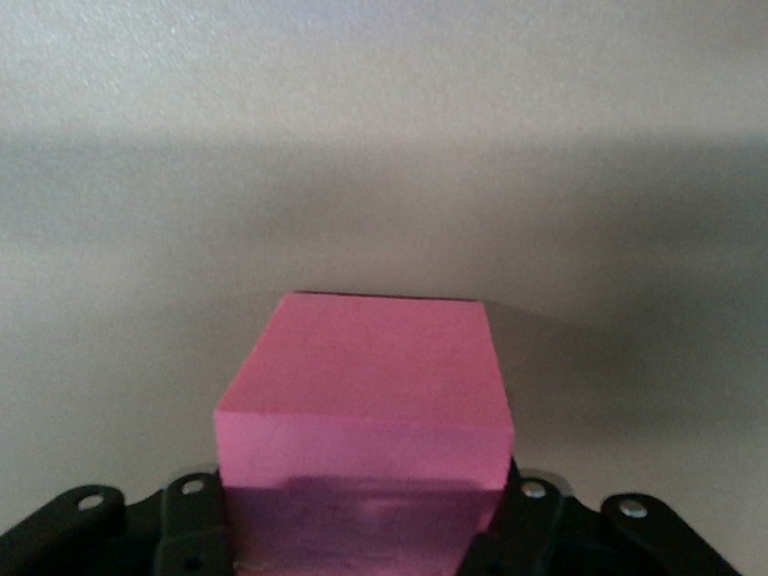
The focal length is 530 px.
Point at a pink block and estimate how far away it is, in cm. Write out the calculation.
Position in the image: (366, 433)
Opposite edges: (217, 435), (512, 435)
Apparent size = 512 - 217 = 295 px
True size ≈ 5.9 cm
Distance = focal length × true size / apparent size = 530 × 5.9 / 295 = 10.6 cm
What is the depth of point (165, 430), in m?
0.173
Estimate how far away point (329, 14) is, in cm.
13.8
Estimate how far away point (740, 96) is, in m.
0.144
